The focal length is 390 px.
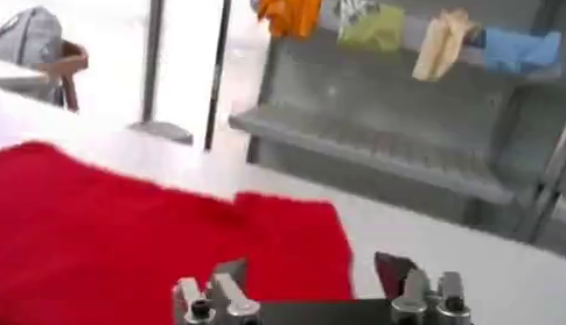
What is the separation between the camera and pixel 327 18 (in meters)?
1.149

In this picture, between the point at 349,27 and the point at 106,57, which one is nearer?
the point at 349,27

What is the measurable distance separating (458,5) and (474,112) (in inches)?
14.98

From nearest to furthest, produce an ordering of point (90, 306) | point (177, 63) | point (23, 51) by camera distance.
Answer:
point (90, 306) < point (23, 51) < point (177, 63)

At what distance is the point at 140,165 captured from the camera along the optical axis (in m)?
0.607

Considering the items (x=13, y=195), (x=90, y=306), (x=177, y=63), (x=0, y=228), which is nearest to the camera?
(x=90, y=306)

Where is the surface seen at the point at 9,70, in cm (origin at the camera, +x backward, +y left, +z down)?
(-101.8, 68.3, -22.9)

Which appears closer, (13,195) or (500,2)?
(13,195)

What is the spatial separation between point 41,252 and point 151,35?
5.849 ft

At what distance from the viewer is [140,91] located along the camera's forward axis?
2.072 metres

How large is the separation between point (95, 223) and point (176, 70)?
1.650 metres

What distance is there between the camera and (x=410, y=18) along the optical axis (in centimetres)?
108.2

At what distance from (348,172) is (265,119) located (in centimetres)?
43.4

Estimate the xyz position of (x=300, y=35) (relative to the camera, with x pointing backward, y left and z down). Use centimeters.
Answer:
(-113.9, -5.3, -36.5)

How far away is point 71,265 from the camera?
35.9 cm

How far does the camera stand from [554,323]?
0.411 meters

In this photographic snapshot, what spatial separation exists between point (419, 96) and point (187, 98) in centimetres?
113.0

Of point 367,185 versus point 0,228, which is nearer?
point 0,228

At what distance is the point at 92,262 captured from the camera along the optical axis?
36.6 centimetres

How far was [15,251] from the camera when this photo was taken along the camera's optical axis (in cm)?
36.3

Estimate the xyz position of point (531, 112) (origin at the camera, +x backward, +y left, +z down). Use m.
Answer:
(-1.268, -0.845, -0.171)

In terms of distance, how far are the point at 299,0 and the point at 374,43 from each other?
9.77 inches

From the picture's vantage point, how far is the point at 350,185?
156.3cm
